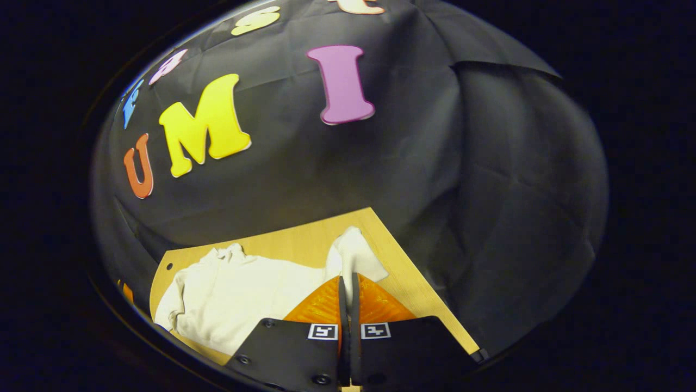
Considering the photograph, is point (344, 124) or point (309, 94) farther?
point (344, 124)

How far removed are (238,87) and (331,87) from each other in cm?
28.6

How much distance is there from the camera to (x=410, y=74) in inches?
15.94

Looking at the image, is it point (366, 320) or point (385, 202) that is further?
point (385, 202)

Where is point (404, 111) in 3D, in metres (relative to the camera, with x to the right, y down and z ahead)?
(0.183, -0.330, 0.485)

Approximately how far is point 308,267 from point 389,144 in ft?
1.643

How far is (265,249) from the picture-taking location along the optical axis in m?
0.540

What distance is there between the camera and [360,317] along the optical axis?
7.4 centimetres

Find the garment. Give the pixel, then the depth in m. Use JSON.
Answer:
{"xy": [234, 289], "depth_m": 0.367}

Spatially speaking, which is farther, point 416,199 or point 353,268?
point 416,199

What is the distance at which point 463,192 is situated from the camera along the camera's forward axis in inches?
22.18

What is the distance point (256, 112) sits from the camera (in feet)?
1.281

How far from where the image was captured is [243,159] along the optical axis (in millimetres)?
451

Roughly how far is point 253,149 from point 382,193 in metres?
0.478

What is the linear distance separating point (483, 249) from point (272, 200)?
0.784m

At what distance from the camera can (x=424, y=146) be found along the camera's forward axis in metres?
0.544

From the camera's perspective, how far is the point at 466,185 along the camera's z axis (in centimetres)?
53.9

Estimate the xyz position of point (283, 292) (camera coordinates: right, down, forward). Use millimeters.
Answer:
(-169, 269, 368)
